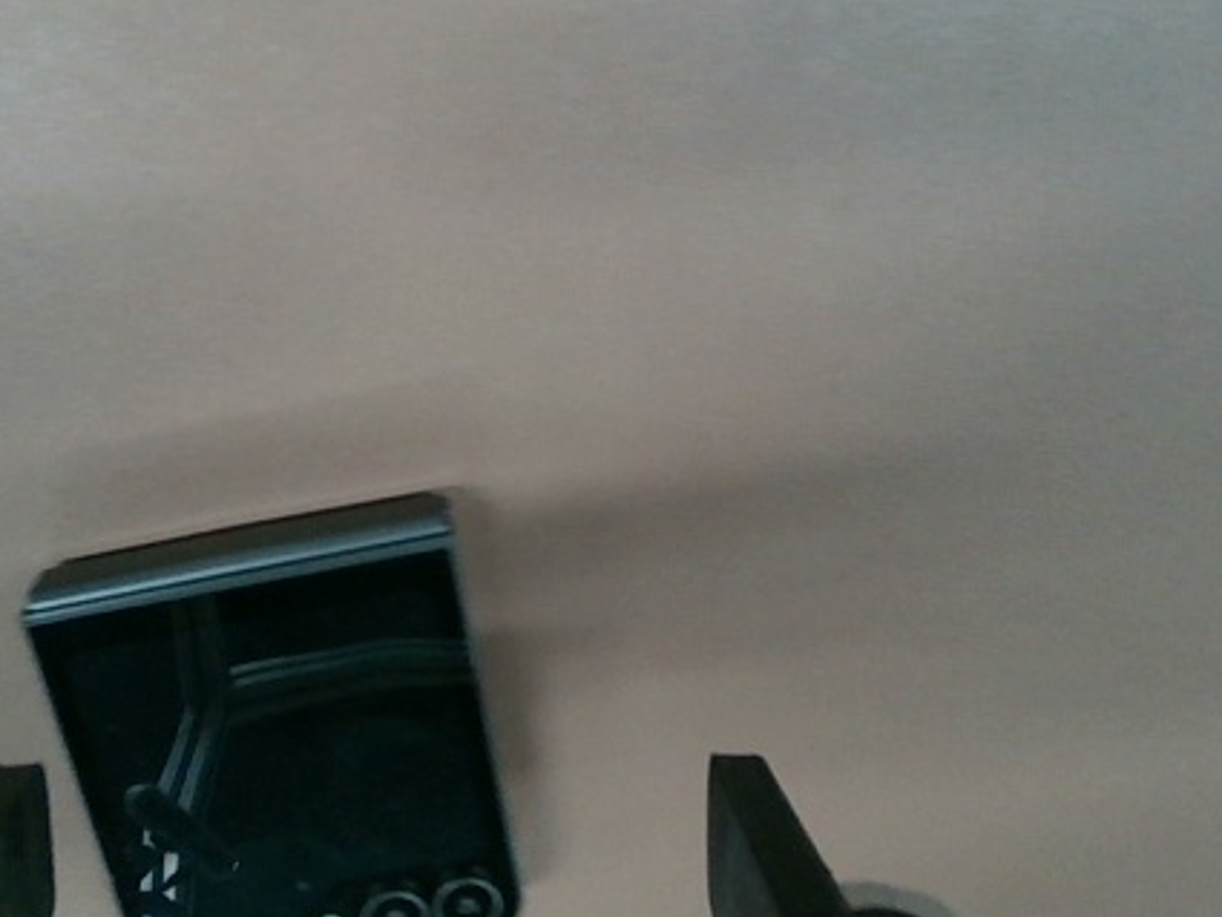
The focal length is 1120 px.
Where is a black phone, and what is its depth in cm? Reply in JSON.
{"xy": [263, 685], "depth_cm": 18.3}
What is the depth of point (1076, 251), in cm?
18.9
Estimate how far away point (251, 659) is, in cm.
18.2
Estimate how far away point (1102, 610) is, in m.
0.207
